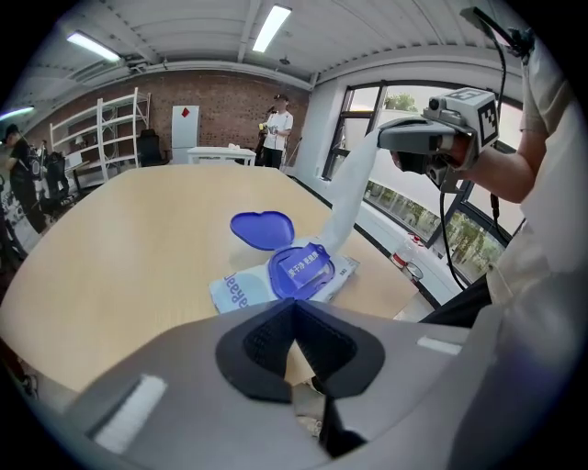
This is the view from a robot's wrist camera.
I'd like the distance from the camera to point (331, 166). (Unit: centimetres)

The distance between the lens and point (331, 166) is 322.6 centimetres.

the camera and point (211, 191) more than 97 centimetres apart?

No

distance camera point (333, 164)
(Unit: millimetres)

Measured from the camera, point (333, 164) is 3193 millimetres away.

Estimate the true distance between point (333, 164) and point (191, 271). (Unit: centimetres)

Measured point to point, point (333, 164) and point (191, 271) are 367.1 centimetres apart.

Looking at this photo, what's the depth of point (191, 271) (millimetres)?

The range from the camera to point (191, 271) is 194 millimetres.

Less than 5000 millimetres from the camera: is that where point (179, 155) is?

Yes

